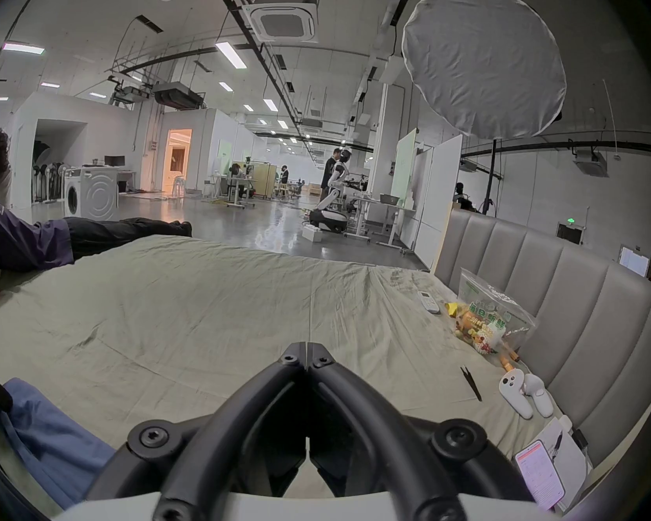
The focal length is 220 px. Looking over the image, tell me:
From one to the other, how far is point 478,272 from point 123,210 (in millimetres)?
5535

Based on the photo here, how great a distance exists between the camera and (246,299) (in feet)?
1.899

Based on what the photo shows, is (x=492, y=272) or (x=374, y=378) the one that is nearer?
(x=374, y=378)

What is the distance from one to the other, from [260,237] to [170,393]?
9.805ft

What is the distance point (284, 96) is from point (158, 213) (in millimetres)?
5709

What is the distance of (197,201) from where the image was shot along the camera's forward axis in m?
5.167

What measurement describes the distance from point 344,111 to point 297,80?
1959mm

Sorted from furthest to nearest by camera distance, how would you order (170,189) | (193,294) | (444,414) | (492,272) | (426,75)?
(170,189), (426,75), (492,272), (193,294), (444,414)

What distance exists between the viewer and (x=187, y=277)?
0.615 meters

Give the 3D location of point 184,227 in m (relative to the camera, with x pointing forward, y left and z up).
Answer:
(1.267, 0.931, 0.211)

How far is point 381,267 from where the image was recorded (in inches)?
41.27

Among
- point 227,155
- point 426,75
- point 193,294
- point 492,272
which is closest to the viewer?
point 193,294

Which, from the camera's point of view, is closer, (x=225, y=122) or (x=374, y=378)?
(x=374, y=378)

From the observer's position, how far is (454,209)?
952mm

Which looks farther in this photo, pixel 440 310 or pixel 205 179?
pixel 205 179

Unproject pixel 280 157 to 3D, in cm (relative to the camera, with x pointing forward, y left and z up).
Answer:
(676.7, 145.7, 341.8)

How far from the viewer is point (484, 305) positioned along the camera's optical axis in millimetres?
458

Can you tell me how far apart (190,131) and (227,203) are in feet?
10.738

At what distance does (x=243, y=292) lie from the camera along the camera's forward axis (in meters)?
0.617

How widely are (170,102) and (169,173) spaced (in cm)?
239.2

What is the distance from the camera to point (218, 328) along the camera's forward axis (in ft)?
1.446

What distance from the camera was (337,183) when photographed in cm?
387.4

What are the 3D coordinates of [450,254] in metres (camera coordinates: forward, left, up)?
(0.934, -0.579, 0.023)
